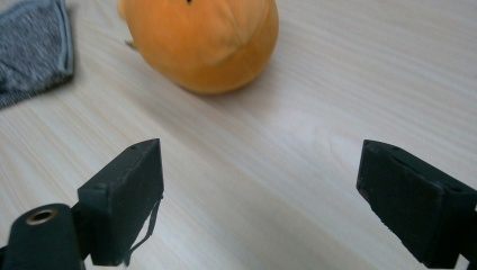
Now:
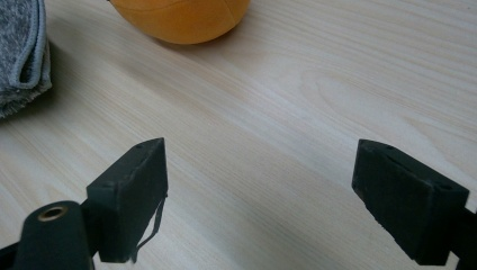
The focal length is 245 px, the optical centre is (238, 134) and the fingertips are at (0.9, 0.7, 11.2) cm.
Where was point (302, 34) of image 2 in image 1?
[317, 88]
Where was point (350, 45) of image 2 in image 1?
[362, 103]
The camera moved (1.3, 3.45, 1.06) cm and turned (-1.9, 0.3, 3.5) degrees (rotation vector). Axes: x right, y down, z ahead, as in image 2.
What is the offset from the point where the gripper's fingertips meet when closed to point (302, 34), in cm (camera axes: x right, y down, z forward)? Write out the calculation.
Same point in image 1: (317, 88)
Lens distortion: small
Corrected for the turn = (317, 88) rotated by (1.9, -0.3, -3.5) degrees = (313, 75)
Parallax in y = 75 - 34 = 41 px
Pixels from centre = 75 - 134 = -59 px
Depth = (focal length * move down - pixels from centre * move ahead) / parallax = (245 * 3.45 - (-59) * 1.06) / 41 = (845.25 - (-62.54)) / 41 = 907.79 / 41 = 22.1 cm
Right of the camera = (x - centre x) * depth / focal length = (302 - 238) * 22.1 / 245 = 5.8 cm
Down from the camera = (y - centre y) * depth / focal length = (34 - 134) * 22.1 / 245 = -9.0 cm
From the fingertips = (right, down, depth) - fingertips = (5.8, -9.0, 22.1) - (0.9, 0.7, 11.2) = (4.9, -9.7, 10.9) cm
Between the fingers? no
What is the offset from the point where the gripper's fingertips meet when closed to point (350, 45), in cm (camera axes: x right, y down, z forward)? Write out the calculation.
Same point in image 1: (362, 103)
Lens distortion: small
Corrected for the turn = (362, 103) rotated by (1.9, -0.3, -3.5) degrees = (359, 87)
Parallax in y = 87 - 45 = 42 px
Pixels from centre = 87 - 134 = -47 px
Depth = (focal length * move down - pixels from centre * move ahead) / parallax = (245 * 3.45 - (-47) * 1.06) / 42 = (845.25 - (-49.82)) / 42 = 895.07 / 42 = 21.3 cm
Right of the camera = (x - centre x) * depth / focal length = (350 - 238) * 21.3 / 245 = 9.7 cm
Down from the camera = (y - centre y) * depth / focal length = (45 - 134) * 21.3 / 245 = -7.7 cm
From the fingertips = (right, down, depth) - fingertips = (9.7, -7.7, 21.3) - (0.9, 0.7, 11.2) = (8.8, -8.4, 10.1) cm
Between the fingers? no
